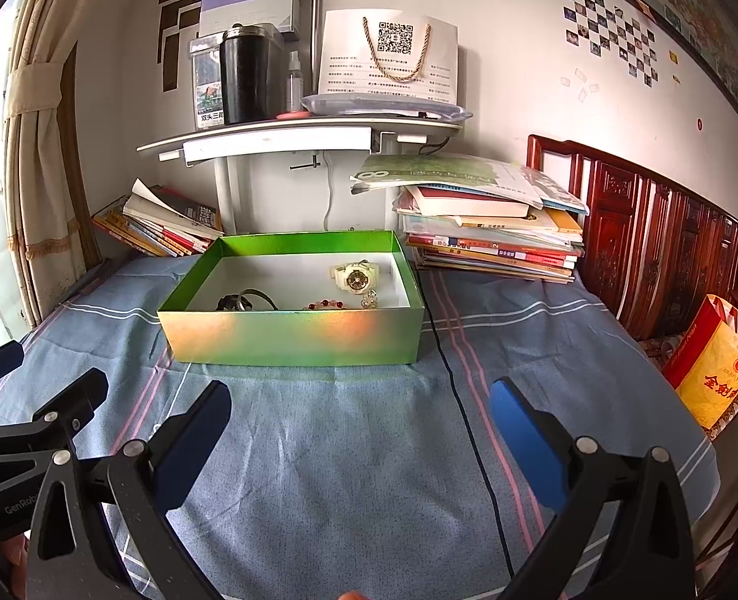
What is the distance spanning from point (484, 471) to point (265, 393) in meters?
0.215

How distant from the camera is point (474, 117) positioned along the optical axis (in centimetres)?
56.1

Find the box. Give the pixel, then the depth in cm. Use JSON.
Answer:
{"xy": [292, 338], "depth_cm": 29.3}

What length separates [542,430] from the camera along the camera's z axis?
71 millimetres

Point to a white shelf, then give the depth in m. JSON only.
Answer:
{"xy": [277, 135], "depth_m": 0.317}

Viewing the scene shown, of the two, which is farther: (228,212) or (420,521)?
(228,212)

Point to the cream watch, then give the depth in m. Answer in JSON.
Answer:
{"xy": [357, 276], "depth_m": 0.428}

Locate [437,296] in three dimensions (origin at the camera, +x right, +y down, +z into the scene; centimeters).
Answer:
(9.6, -0.5, 42.7)

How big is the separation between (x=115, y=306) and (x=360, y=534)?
499 mm

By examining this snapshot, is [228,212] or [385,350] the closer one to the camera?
[385,350]

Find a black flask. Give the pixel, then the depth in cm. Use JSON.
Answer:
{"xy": [244, 75], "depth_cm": 32.4}

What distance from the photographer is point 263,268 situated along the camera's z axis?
0.461 m

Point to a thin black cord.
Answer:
(471, 434)

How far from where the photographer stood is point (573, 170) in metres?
0.603

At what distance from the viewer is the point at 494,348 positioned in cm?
34.2

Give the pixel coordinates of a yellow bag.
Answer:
(713, 368)

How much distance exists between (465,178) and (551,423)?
1.221 feet

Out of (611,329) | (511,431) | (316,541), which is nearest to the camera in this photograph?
(511,431)

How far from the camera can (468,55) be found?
48.1 cm

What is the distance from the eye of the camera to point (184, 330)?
279 mm

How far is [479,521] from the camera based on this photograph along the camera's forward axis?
0.175 metres

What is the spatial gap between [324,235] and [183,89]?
0.509 m

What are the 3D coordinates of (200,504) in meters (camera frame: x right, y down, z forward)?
(-0.131, 0.162, 0.177)
